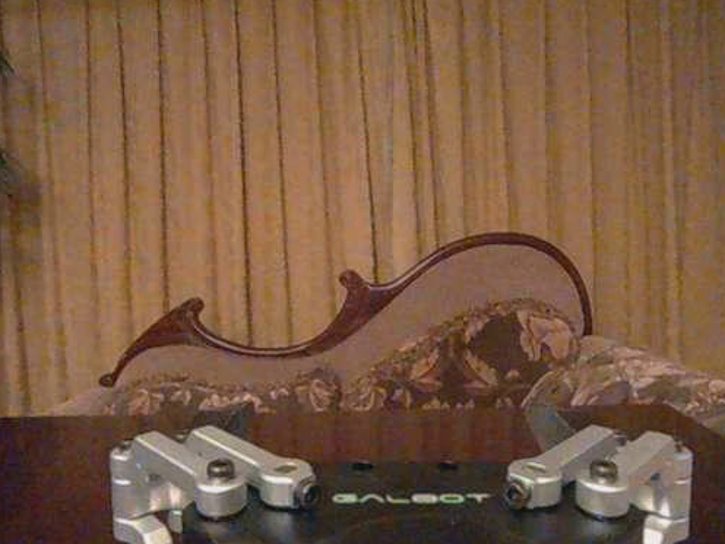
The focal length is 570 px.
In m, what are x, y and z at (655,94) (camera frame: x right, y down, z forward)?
(1.252, -0.760, 2.437)

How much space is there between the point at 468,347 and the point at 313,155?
121.7cm

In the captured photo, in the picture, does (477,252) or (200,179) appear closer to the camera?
(477,252)

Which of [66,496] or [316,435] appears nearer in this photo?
[66,496]

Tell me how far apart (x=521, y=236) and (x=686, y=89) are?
3.801ft

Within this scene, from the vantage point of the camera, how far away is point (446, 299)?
1.895 metres

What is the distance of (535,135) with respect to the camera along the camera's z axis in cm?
246.9

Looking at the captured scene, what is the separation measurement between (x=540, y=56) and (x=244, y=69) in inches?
50.43

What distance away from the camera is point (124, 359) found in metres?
1.997

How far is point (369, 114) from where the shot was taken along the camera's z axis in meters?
2.483

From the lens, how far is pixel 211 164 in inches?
99.52

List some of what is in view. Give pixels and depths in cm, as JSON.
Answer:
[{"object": "table", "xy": [19, 511], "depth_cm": 51.2}]

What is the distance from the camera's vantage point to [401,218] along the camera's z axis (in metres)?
2.477

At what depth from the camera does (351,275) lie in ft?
6.576

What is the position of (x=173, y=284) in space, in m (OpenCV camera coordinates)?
(-0.851, 0.056, 2.568)

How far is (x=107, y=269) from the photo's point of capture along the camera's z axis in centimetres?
258.0

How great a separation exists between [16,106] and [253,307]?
1.407 metres
